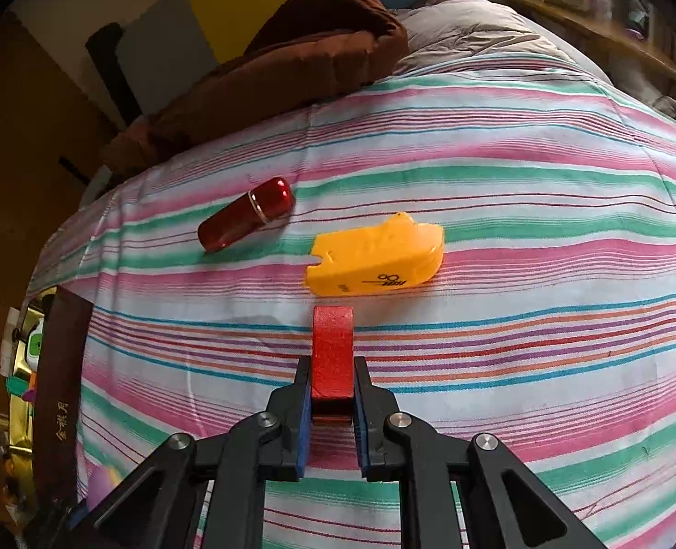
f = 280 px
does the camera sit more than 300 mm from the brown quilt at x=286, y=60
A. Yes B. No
B
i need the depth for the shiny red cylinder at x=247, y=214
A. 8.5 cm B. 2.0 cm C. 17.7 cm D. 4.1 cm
C
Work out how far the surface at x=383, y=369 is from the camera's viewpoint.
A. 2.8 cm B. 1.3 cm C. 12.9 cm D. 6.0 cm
C
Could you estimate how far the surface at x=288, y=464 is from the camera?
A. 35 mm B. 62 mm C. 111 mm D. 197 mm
B
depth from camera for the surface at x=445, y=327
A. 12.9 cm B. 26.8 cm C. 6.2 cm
A
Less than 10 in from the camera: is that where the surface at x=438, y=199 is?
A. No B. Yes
B
